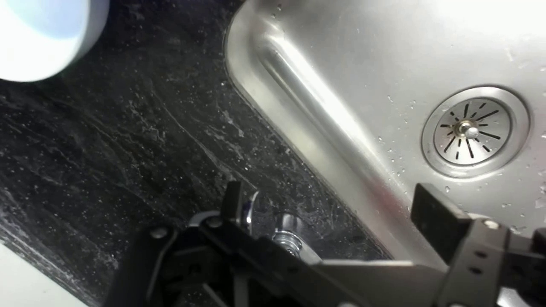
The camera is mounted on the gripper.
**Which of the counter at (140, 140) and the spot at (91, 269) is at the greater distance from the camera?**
the counter at (140, 140)

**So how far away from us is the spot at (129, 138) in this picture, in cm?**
25.2cm

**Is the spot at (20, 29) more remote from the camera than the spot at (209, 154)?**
nope

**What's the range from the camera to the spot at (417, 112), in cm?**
35.8cm

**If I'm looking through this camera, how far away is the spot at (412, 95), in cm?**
35.0cm

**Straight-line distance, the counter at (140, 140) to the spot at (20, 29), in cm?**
10.2cm

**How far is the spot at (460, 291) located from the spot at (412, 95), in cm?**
31.2cm

